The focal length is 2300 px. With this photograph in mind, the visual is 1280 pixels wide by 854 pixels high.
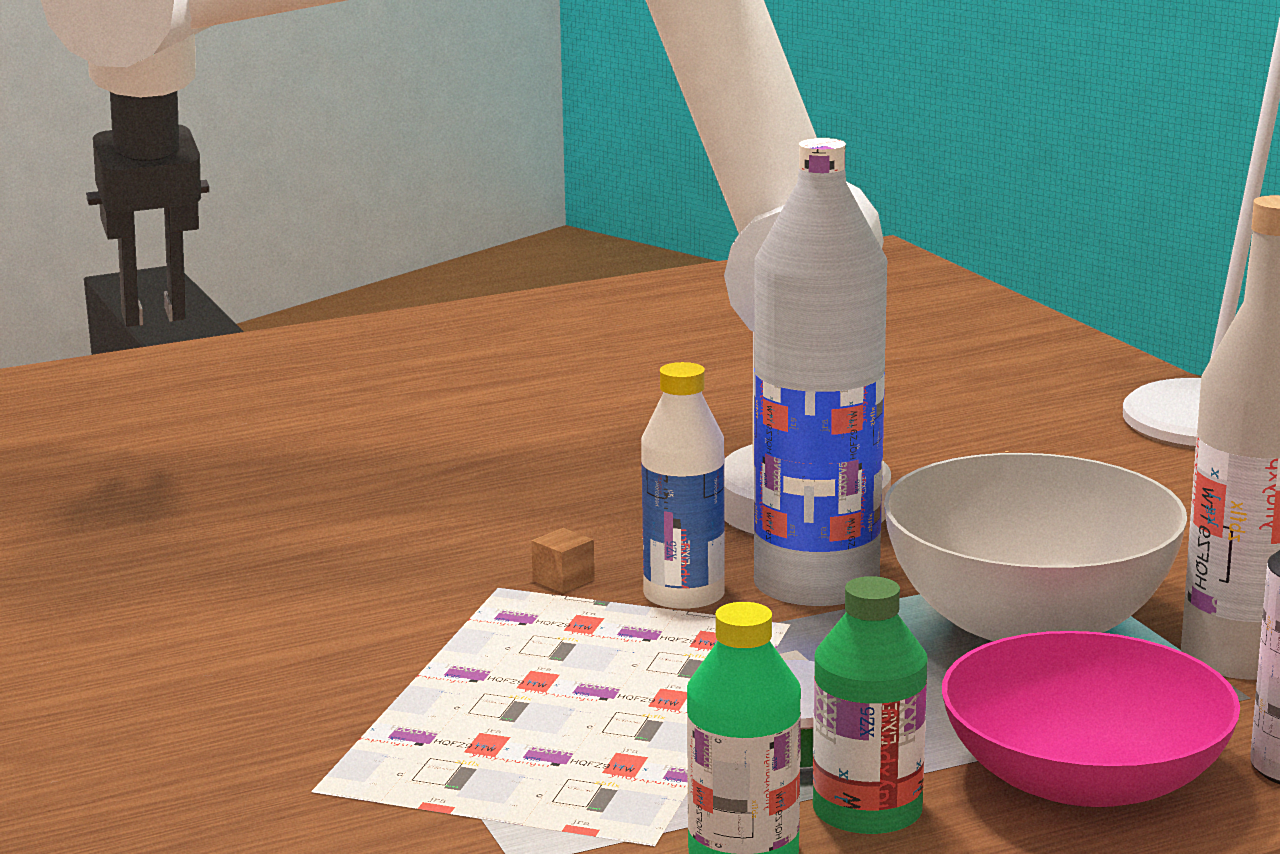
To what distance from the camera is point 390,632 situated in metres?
1.54

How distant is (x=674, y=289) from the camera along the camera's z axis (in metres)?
2.26

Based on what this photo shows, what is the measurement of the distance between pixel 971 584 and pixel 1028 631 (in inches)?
2.04

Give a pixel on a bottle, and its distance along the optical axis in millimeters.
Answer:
[683, 494], 1541 millimeters

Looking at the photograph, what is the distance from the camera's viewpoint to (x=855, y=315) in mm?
1503

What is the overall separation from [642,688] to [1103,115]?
3.30 m

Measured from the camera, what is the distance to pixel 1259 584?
1.43 m

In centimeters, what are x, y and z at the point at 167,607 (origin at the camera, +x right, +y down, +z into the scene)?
(-32.5, 12.4, 158.4)

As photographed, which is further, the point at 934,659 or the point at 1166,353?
the point at 1166,353

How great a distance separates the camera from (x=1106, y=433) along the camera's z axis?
6.141 feet

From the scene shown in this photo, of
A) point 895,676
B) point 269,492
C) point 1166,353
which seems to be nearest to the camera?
point 895,676

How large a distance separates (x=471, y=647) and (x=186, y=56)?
47.6 centimetres

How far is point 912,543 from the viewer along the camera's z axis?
147.4 cm

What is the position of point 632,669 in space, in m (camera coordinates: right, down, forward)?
(-0.005, 0.156, 1.483)

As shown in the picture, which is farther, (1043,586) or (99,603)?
(99,603)

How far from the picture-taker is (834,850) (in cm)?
127.3

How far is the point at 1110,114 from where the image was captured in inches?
177.92

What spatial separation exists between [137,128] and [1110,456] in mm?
789
